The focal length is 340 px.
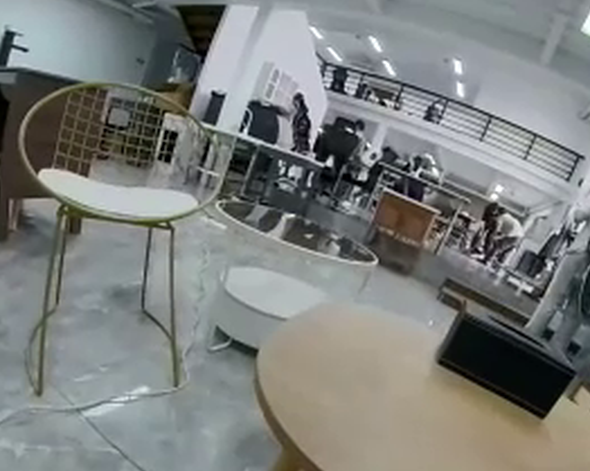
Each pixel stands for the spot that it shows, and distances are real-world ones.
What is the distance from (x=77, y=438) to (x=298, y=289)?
74.8cm

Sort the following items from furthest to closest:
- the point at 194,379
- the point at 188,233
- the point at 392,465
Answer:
1. the point at 188,233
2. the point at 194,379
3. the point at 392,465

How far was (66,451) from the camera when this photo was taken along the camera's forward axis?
0.578 m

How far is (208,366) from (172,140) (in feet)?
13.843

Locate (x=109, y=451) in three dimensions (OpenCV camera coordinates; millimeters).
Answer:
(-430, 447, 618)

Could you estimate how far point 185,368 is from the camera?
3.263 feet

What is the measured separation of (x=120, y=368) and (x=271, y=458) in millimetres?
511

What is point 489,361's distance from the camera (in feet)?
1.476

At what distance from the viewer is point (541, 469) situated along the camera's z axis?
0.272 metres

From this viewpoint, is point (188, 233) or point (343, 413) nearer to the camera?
point (343, 413)

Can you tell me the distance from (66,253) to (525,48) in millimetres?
4290

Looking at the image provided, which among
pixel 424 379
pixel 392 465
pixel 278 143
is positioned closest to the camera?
pixel 392 465

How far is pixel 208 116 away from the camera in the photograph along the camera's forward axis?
5.293 meters

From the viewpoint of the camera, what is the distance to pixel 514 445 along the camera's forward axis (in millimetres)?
312

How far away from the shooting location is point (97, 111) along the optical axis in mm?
1618

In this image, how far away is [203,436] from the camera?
745mm

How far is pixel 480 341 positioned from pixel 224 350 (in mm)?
909

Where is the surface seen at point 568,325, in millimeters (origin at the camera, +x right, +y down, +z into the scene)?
(2120, 603, 2075)

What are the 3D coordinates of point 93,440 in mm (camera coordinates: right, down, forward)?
(-474, 429, 632)

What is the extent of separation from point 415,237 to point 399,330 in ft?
10.176

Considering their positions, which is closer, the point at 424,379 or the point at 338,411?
the point at 338,411

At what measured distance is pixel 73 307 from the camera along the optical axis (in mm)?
1109

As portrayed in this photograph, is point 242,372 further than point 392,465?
Yes
